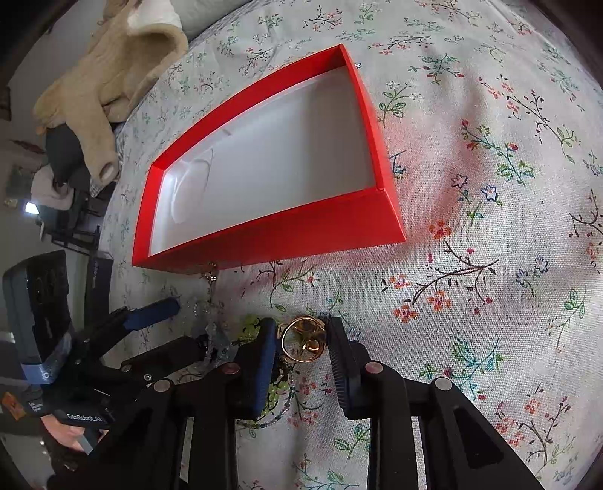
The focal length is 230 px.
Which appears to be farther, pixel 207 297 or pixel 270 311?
pixel 207 297

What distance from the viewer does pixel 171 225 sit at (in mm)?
157

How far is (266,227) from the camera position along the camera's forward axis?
3.27 inches

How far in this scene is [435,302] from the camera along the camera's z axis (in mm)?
97

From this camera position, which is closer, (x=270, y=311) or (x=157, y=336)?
(x=270, y=311)

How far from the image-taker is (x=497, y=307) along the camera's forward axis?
80 millimetres

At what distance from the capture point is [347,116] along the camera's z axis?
0.085m

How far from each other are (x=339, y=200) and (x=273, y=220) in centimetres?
2.4

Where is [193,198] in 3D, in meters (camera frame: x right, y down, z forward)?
(-0.078, -0.048, 0.147)

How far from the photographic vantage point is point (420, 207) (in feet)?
0.342

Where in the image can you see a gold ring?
[301,341]

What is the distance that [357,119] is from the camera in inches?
3.19

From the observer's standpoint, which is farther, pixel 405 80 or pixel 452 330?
pixel 405 80

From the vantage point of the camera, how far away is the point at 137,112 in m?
0.384

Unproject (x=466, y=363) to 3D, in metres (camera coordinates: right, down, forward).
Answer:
(0.078, 0.047, 0.083)

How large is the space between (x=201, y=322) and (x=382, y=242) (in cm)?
15.6

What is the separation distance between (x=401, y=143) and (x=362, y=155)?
57mm

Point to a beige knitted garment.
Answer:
(112,71)

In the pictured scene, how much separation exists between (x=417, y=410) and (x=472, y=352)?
0.145 feet
